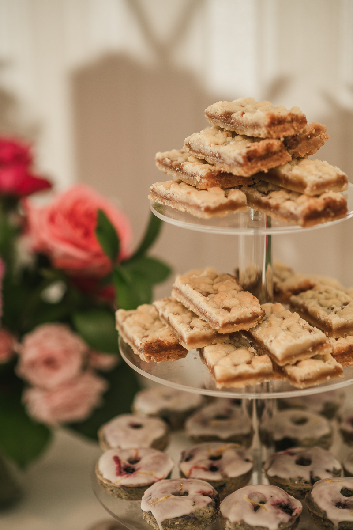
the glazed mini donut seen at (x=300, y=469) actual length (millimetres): 56
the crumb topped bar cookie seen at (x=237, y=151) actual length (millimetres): 70
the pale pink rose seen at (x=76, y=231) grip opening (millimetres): 97
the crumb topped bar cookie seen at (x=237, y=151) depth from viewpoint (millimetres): 489
